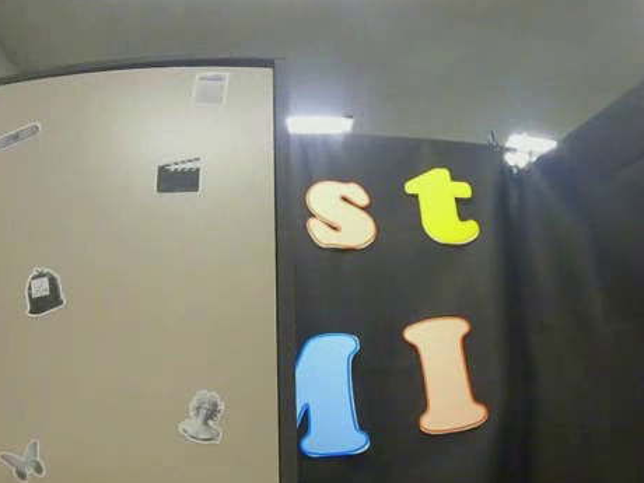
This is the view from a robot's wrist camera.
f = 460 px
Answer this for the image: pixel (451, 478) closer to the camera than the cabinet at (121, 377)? no
